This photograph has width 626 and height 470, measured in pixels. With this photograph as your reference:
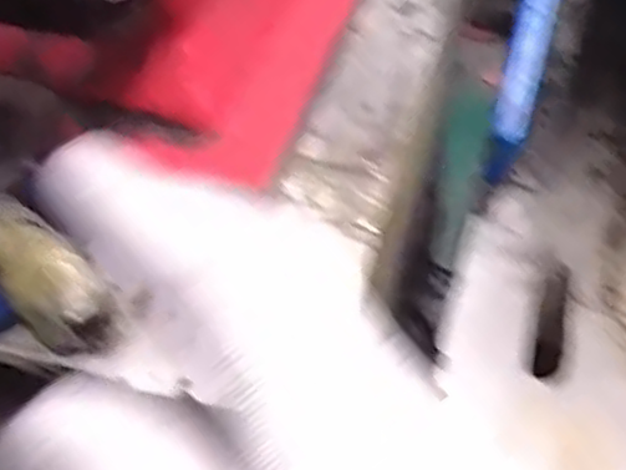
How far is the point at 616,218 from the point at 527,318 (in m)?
0.100

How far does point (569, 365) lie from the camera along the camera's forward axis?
428 millimetres

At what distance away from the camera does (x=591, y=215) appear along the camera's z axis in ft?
1.657

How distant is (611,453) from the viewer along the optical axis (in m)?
0.394

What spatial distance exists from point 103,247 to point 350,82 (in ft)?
1.335

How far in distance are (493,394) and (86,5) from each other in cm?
26.7

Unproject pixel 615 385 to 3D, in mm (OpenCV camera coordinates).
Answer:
(148, 73, 421)

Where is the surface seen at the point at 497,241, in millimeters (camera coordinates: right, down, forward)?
(104, 3, 487)

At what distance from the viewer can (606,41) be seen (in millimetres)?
646

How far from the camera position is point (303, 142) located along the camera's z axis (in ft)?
1.785

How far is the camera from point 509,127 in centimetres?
50.1

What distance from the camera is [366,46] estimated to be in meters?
0.629

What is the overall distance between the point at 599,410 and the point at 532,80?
20.3 cm

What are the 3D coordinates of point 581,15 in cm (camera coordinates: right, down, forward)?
(21.2, -17.2, 66.5)

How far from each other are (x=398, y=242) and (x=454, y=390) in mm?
102

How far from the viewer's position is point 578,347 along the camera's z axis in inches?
17.15

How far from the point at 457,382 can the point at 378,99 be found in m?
0.229

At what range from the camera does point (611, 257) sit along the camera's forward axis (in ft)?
1.580
